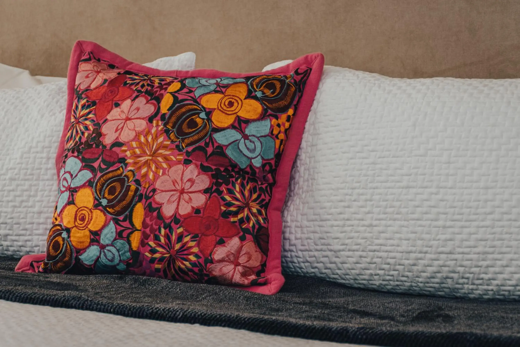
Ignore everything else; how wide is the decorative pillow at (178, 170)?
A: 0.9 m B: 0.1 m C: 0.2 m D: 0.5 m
D
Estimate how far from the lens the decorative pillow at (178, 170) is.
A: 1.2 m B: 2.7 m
A
